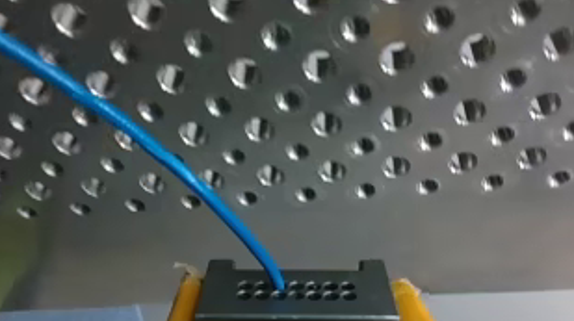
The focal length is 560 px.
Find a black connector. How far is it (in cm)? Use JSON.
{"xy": [296, 303], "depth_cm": 11.4}
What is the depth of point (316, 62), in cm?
14.7
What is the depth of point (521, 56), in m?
0.14
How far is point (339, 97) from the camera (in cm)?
15.5
